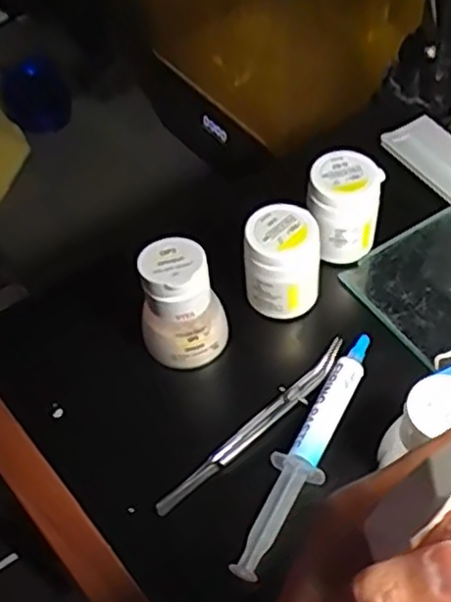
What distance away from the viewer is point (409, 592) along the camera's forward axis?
6.11 inches

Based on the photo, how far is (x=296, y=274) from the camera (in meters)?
0.42

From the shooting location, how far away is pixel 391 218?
482 millimetres

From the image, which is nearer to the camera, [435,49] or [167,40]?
[435,49]

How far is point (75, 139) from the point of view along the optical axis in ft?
2.92

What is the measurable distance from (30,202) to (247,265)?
52.7 cm

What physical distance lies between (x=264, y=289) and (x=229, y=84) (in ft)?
1.33

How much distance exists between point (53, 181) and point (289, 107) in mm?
284

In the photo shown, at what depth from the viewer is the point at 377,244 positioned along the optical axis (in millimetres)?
472

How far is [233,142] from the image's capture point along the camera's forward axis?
80.4cm

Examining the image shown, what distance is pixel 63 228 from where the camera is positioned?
36.49 inches

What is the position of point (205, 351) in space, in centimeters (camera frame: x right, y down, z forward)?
(-1.1, 3.2, 42.0)

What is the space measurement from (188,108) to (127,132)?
9.1 cm

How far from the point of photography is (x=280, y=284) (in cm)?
42.2

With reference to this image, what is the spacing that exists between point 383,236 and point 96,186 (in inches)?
19.66

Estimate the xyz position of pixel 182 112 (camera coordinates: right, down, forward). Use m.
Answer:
(-0.041, -0.190, 0.835)

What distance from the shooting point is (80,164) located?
89.0cm

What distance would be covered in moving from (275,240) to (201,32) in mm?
596

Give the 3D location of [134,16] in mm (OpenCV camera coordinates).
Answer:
(-107, -340, 1016)
